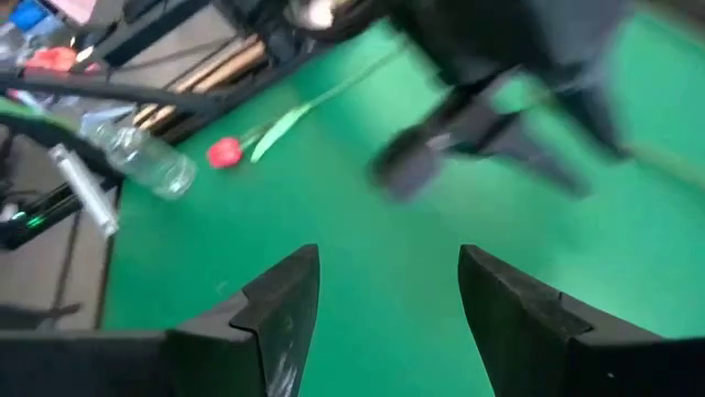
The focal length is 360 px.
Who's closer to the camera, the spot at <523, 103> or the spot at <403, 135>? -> the spot at <403, 135>
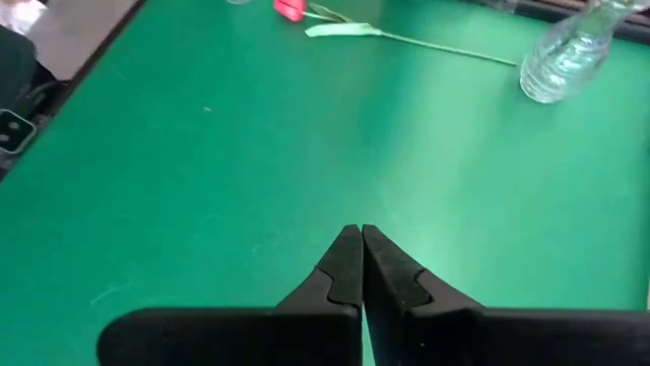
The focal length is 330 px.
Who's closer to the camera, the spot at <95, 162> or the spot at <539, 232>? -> the spot at <539, 232>
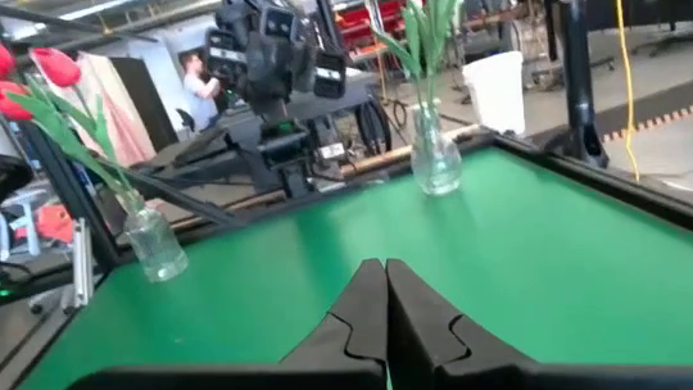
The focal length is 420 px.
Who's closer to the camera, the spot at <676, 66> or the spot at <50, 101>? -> the spot at <50, 101>
